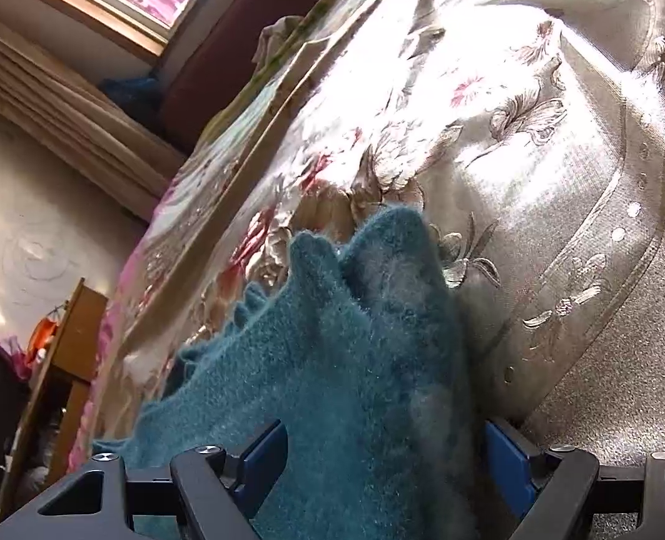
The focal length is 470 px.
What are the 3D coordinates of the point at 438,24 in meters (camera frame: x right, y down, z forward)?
(0.085, -0.215, 0.358)

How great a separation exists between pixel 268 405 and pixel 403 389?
83mm

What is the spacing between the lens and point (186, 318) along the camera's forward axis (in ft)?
1.69

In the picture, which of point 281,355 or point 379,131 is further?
point 379,131

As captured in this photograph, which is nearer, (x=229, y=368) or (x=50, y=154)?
(x=229, y=368)

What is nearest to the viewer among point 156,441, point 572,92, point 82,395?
point 572,92

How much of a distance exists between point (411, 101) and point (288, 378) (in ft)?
0.69

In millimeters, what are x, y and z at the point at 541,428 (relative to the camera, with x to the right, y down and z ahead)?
(64, 48, 128)

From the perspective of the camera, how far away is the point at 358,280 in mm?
189

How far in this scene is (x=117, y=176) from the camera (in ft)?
7.50

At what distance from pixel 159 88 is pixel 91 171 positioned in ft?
1.87

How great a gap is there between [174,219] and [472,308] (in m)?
0.97

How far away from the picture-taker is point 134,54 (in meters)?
2.11

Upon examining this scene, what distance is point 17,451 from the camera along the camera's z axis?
1211 millimetres

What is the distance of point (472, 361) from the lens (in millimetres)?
166

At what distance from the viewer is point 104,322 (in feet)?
3.66

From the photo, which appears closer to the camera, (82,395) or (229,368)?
(229,368)

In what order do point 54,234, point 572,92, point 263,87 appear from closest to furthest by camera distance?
point 572,92 → point 263,87 → point 54,234

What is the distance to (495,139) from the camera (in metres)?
0.21

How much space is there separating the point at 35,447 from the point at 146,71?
185.2cm

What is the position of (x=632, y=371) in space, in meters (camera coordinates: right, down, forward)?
(0.083, 0.027, 0.108)

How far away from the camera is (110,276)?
226.9cm

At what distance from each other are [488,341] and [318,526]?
0.09m
